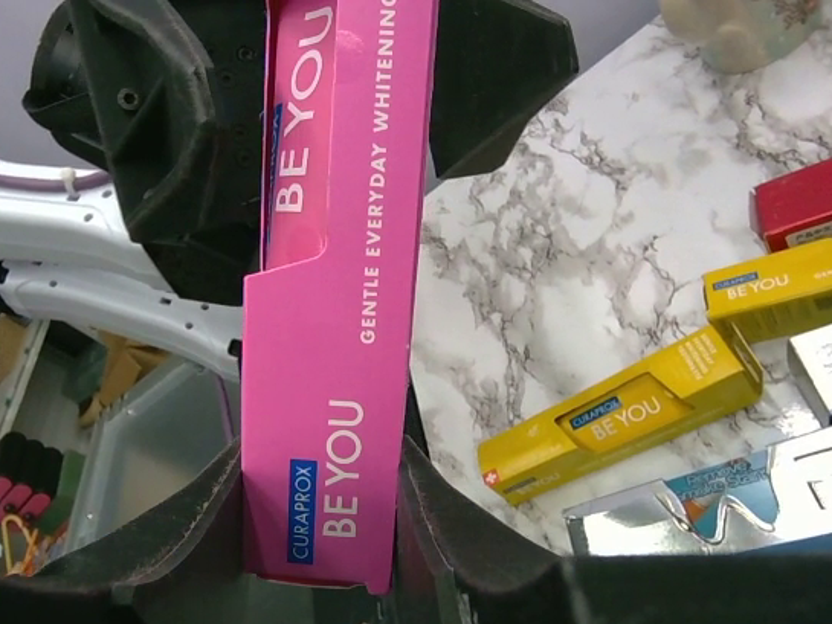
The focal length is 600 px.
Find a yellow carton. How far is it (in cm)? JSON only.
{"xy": [704, 377], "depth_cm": 32.2}
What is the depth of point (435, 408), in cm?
49.5
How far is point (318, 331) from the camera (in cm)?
11.2
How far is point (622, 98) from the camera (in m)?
0.531
